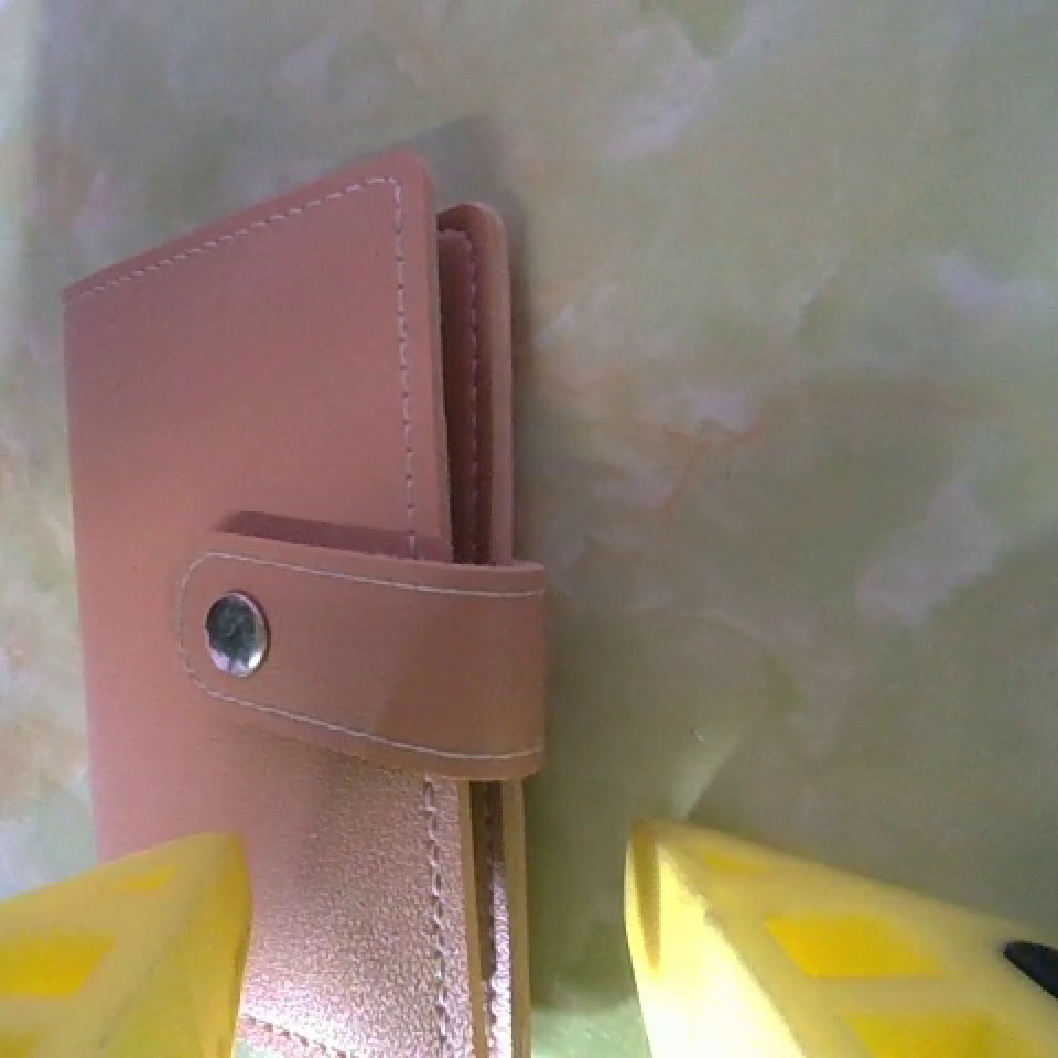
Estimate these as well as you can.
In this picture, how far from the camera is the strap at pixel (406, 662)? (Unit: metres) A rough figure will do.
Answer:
0.09 metres.
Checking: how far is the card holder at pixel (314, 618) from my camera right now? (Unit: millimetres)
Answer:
92 millimetres.
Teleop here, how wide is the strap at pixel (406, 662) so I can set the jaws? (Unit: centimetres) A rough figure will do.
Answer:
2 centimetres.
